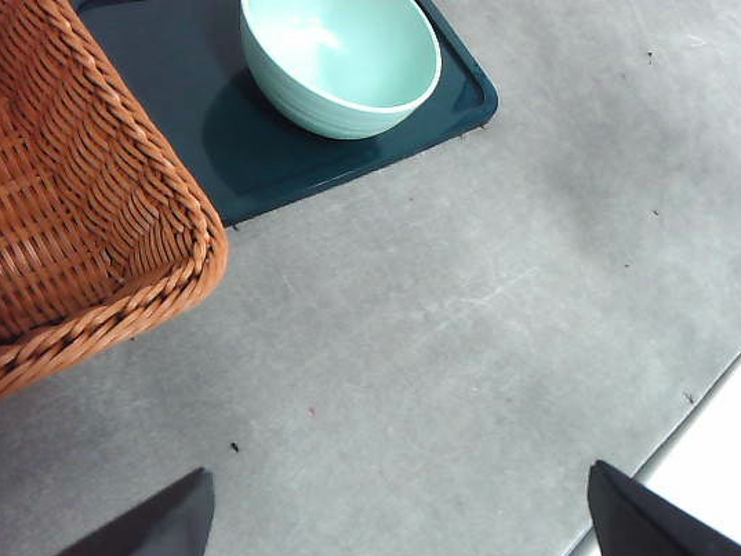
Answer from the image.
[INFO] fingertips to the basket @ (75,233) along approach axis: 7.5 in
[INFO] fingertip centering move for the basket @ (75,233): 6.2 in to the left / 0.4 in up
